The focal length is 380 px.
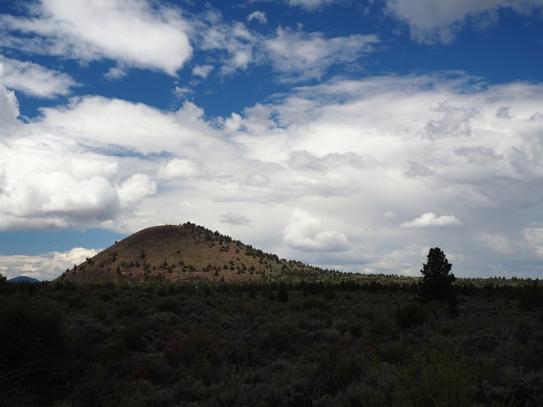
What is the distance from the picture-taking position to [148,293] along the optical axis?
34562mm

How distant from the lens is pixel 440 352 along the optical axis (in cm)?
1135

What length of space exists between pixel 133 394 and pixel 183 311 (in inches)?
565

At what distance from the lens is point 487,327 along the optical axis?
17891mm

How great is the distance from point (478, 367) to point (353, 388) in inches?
143

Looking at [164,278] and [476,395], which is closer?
[476,395]

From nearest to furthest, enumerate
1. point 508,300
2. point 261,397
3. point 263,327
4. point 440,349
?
point 261,397 → point 440,349 → point 263,327 → point 508,300

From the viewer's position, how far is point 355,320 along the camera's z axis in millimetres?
18938

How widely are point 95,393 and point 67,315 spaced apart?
12332 mm

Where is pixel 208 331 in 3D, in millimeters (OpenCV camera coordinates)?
(-2912, 5935, 17688)

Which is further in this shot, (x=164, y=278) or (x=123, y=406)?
(x=164, y=278)

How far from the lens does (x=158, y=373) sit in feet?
38.9

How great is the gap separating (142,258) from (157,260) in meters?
3.58

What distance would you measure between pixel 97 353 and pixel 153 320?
6798 millimetres

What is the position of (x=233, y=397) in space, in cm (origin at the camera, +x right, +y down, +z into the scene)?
(-92, 467, 916)

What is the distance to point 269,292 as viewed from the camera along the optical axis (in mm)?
39625

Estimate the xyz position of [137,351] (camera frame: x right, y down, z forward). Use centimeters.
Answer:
(-523, 576, 1487)

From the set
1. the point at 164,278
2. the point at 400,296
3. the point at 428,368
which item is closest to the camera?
the point at 428,368

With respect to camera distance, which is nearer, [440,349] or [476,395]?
[476,395]

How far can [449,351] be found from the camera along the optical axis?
12.5m

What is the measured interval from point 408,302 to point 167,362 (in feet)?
84.1

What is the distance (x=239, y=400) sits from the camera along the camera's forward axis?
9.04 metres

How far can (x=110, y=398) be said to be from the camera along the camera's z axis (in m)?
9.09
